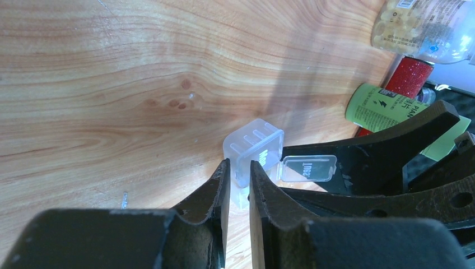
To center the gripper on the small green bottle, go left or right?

Right

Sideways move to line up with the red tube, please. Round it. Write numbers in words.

Twenty-three centimetres to the right

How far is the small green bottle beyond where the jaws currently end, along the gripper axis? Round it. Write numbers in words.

Eleven centimetres

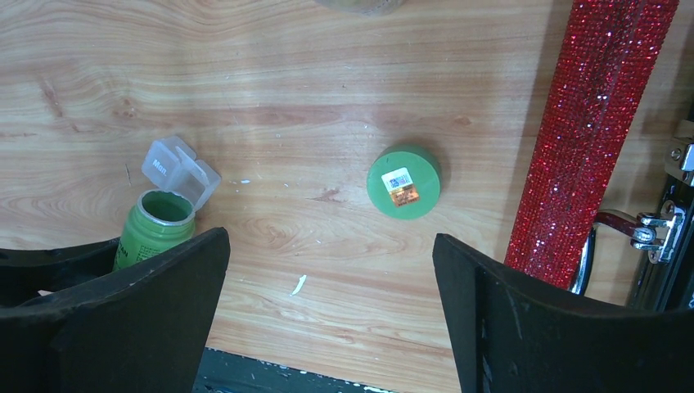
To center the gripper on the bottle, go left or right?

Left

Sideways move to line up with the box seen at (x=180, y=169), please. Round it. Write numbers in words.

Thirteen centimetres to the left

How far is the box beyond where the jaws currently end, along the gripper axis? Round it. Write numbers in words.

Twelve centimetres

